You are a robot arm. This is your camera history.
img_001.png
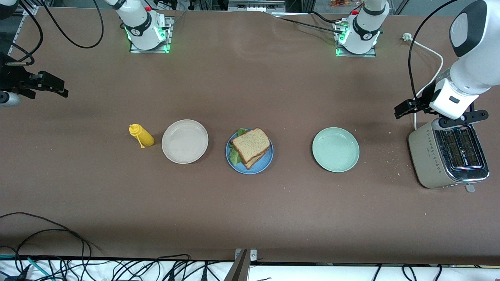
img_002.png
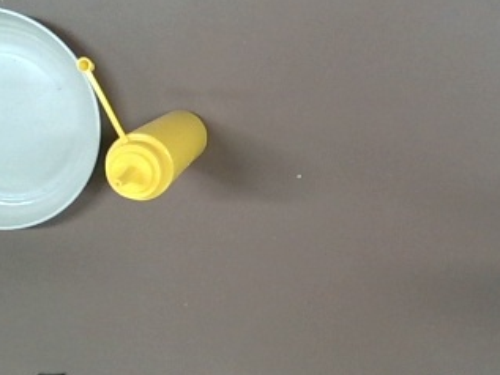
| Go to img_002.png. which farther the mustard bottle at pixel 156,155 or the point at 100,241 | the point at 100,241 |
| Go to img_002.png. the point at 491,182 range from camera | 53.3 centimeters |
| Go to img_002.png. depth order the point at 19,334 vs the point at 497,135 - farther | the point at 19,334 |
